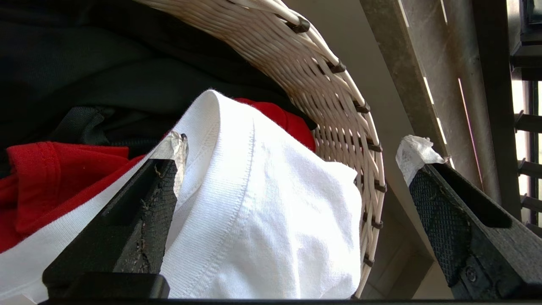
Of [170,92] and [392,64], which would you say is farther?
[392,64]

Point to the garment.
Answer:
[263, 203]

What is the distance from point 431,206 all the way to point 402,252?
1.070 metres

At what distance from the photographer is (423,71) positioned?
33.7 cm

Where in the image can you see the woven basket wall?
[338,110]

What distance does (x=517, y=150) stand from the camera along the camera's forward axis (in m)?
0.448

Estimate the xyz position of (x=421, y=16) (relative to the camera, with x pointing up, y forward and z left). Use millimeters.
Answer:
(148, 289, -161)

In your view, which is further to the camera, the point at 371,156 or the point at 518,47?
the point at 518,47

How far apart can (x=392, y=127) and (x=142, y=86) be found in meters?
0.449

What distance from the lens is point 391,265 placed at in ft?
3.247

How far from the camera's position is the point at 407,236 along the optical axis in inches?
38.17

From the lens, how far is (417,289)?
1.071 m

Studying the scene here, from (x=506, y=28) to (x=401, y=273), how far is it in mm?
1023

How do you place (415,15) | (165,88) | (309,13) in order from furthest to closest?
(309,13), (415,15), (165,88)

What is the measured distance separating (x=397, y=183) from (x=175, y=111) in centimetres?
66.7

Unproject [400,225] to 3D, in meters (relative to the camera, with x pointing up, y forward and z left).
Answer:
(-0.237, 0.914, -0.435)

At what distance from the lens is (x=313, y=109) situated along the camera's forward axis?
24.7cm

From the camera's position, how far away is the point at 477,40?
0.340 meters

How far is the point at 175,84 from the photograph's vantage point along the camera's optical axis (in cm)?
18.0
